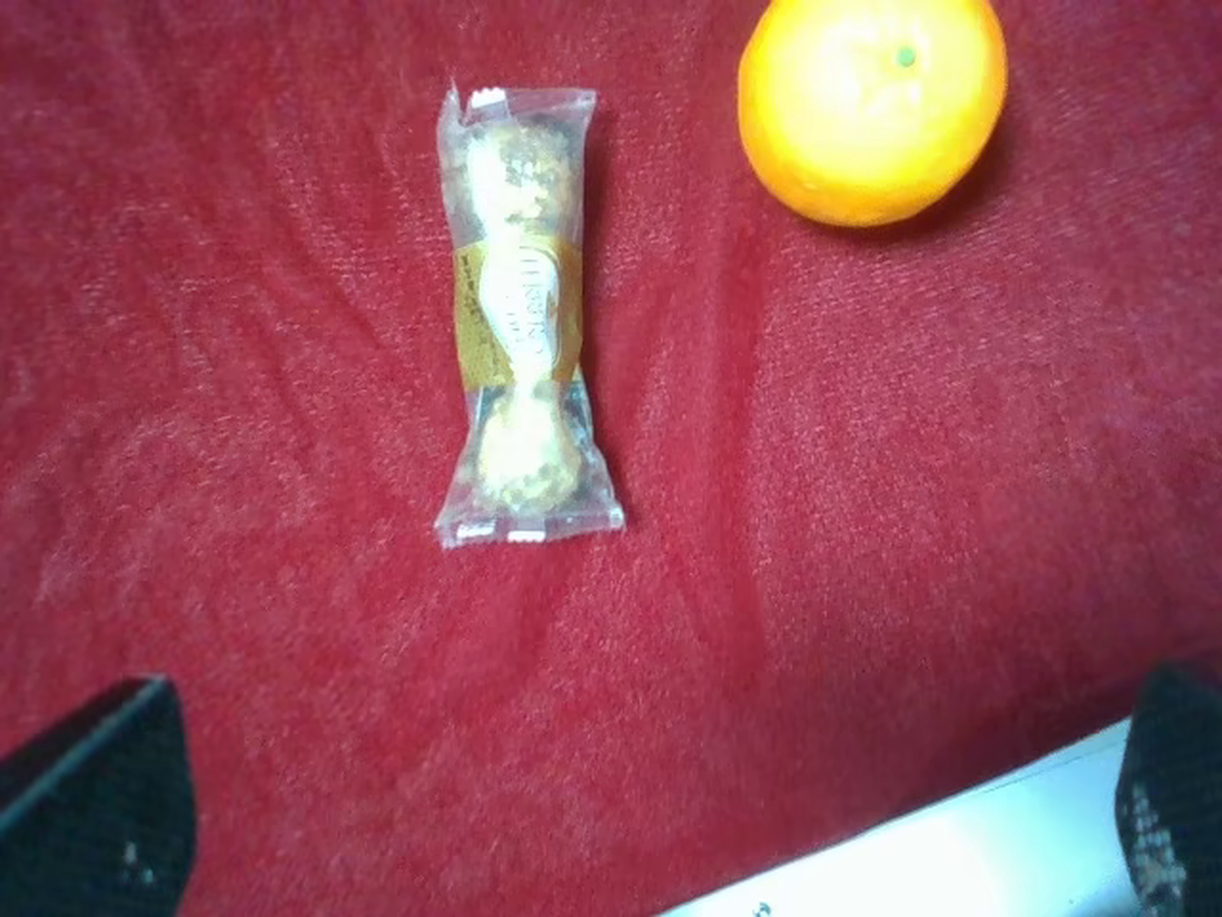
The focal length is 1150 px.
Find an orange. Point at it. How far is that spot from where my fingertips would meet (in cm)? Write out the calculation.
Where the fingertips would meet: pixel (653, 747), depth ≈ 12.4 cm
Orange: pixel (873, 100), depth ≈ 31.3 cm
Forward = object depth − fingertip depth = 31.3 − 12.4 = 18.9 cm
Right of the fingertips ≈ 6.4 cm
Down from the fingertips ≈ -12.8 cm
Total distance = √(forward² + right² + down²) = √(18.9² + 6.4² + (-12.8)²) = 23.7 cm
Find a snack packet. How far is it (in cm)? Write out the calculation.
Location: (520, 316)
Opposite edges: (529, 90), (529, 541)
Apparent size = 541 − 90 = 451 px
True size ≈ 13.4 cm
Depth = focal length × true size ÷ apparent size = 1150 × 13.4 ÷ 451 = 34.2 cm
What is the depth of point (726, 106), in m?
0.373
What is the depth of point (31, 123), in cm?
35.2
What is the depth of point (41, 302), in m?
0.353
